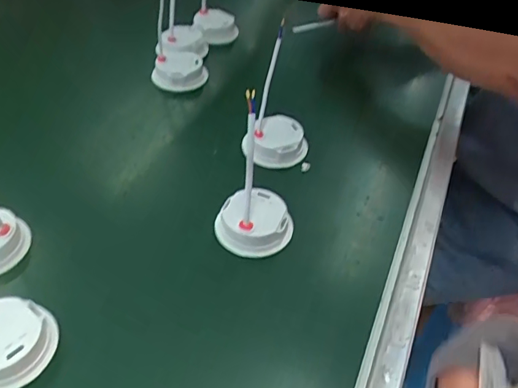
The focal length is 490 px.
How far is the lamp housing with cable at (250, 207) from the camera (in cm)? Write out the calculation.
Endpoints: (245, 90), (288, 241)
Physical span ≈ 13.9 cm
Apparent span = √((288 − 245)² + (241 − 90)²) = 157 px
Depth = focal length × physical span / apparent span = 490 × 13.9 / 157 = 43.4 cm
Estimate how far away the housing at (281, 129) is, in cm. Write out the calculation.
Endpoints: (283, 18), (279, 169)
Physical span ≈ 16.0 cm
Apparent span = √((283 − 279)² + (169 − 18)²) = 151 px
Depth = focal length × physical span / apparent span = 490 × 16.0 / 151 = 51.9 cm
